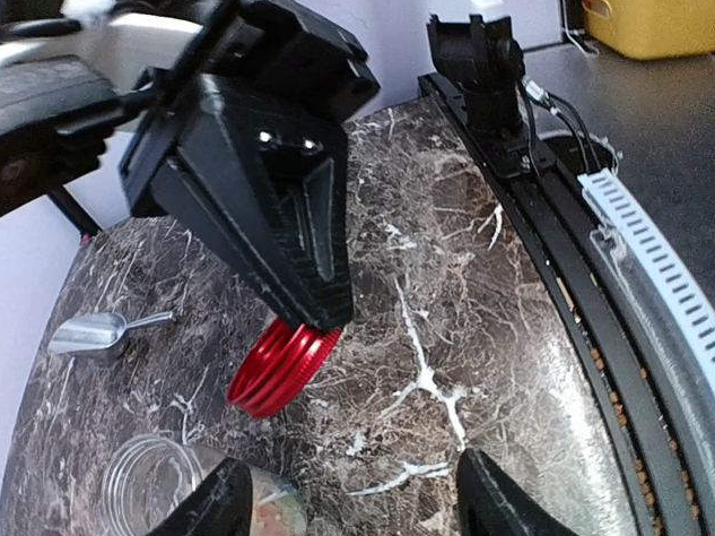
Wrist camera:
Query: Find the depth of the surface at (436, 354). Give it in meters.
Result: 0.284m
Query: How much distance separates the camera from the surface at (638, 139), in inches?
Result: 13.5in
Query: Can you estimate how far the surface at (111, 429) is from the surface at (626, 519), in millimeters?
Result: 461mm
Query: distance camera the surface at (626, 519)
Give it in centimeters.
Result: 16.4cm
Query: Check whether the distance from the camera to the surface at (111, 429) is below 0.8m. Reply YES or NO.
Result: YES
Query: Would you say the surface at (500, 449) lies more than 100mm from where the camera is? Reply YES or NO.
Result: YES
